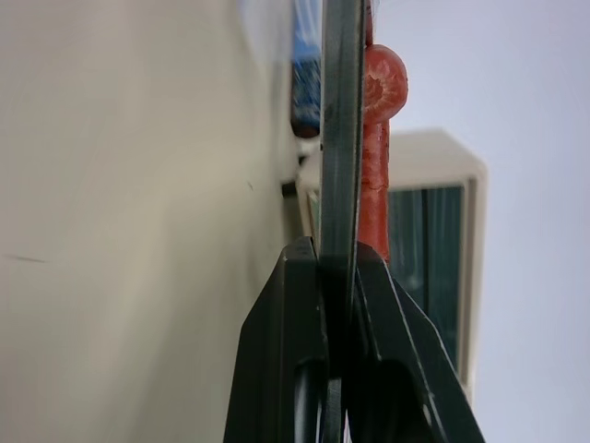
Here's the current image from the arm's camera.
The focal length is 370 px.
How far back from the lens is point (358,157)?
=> Looks like 63 millimetres.
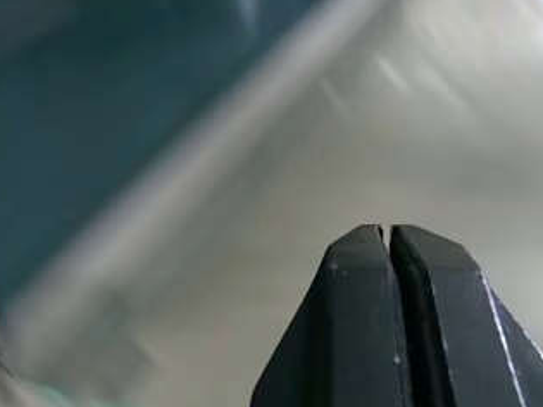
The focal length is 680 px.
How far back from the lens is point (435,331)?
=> Looks like 67 millimetres.
